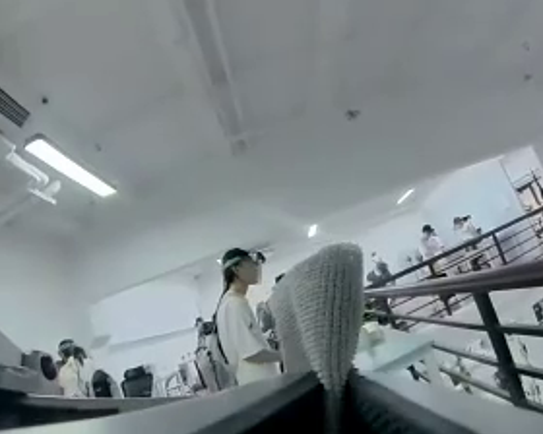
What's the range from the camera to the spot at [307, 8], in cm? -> 233.3 centimetres.
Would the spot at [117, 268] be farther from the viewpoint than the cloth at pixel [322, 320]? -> Yes.
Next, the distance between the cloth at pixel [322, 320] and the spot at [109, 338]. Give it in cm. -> 473.6 centimetres.
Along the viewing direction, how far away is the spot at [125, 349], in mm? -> 4025 millimetres.
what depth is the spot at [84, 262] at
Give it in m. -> 3.867 metres.
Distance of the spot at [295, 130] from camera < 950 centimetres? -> Yes.
